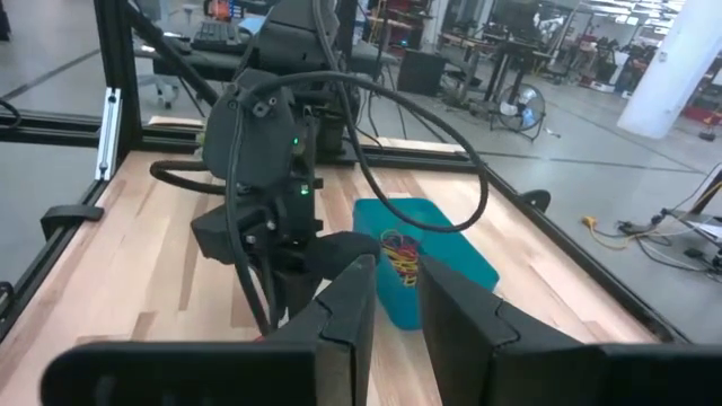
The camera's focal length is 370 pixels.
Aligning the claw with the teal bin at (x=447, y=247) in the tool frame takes 10 cm to the right and 18 cm down.
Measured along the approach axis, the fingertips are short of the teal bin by 36 cm.
